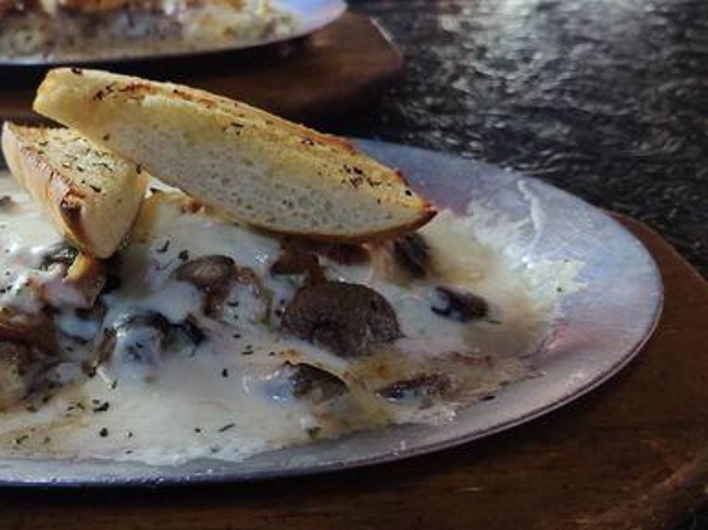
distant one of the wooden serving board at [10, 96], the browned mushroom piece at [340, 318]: The wooden serving board
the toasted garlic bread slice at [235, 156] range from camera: 48 centimeters
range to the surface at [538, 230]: 52 centimeters
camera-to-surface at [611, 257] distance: 49 centimeters
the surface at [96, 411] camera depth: 44 centimeters
